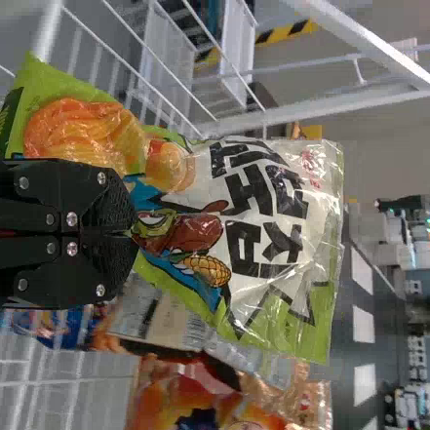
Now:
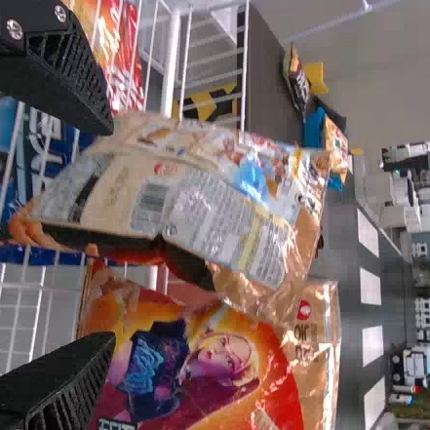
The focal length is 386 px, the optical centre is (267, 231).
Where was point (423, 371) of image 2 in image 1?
[416, 412]
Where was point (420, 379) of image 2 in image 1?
[413, 421]
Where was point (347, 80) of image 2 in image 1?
[343, 141]
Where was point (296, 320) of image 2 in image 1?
[298, 411]
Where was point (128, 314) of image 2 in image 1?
[171, 402]
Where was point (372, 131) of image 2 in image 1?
[366, 184]
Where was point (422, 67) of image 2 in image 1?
[412, 133]
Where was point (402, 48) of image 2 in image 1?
[393, 116]
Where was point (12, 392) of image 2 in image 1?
on the gripper
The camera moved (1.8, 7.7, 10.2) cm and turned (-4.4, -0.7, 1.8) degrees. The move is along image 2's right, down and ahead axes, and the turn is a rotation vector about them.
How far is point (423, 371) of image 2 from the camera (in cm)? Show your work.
Match in image 1: (416, 412)
Lens distortion: small
Corrected for the turn = (416, 412) rotated by (4.4, 0.7, -1.8) degrees = (422, 373)
Parallax in y = 373 − 371 = 2 px, too small to triangulate
Estimated depth ≈ 645.8 cm
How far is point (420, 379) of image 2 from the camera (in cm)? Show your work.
Match in image 1: (413, 421)
Lens distortion: small
Corrected for the turn = (413, 421) rotated by (4.4, 0.7, -1.8) degrees = (419, 382)
Parallax in y = 382 − 379 = 3 px, too small to triangulate
Estimated depth ≈ 642.0 cm
